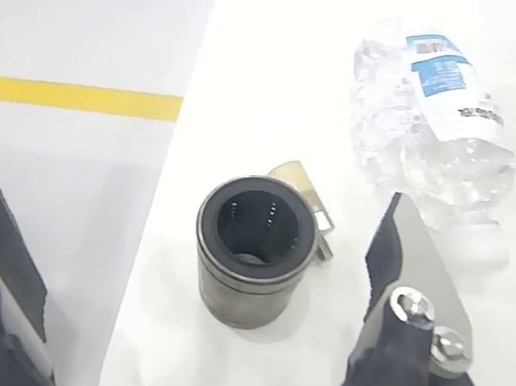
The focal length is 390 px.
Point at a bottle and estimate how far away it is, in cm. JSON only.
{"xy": [428, 132], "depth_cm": 22.2}
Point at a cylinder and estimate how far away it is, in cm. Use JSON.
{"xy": [255, 227], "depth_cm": 18.7}
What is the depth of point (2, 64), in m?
1.27
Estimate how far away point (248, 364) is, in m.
0.19
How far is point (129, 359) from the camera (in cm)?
19.5
